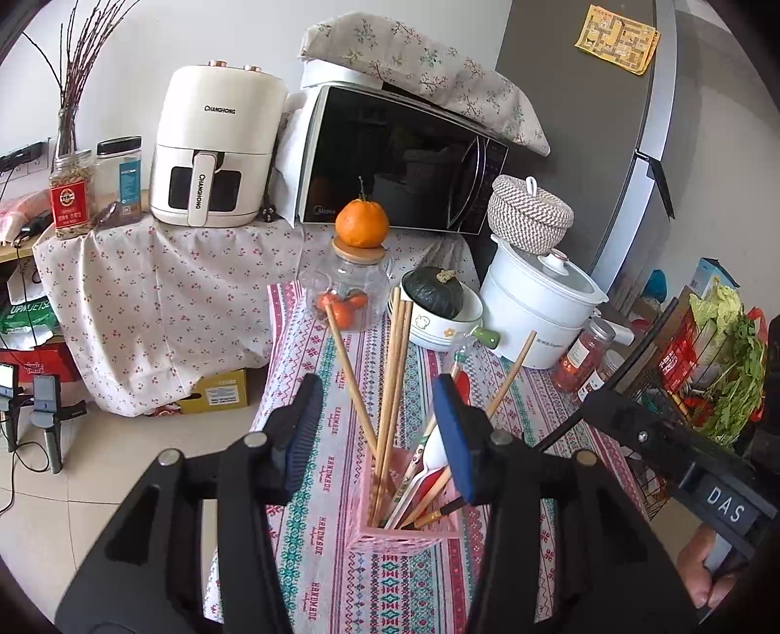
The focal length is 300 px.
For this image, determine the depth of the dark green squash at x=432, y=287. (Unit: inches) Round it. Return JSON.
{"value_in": 18}

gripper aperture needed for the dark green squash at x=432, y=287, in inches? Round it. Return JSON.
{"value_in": 4}

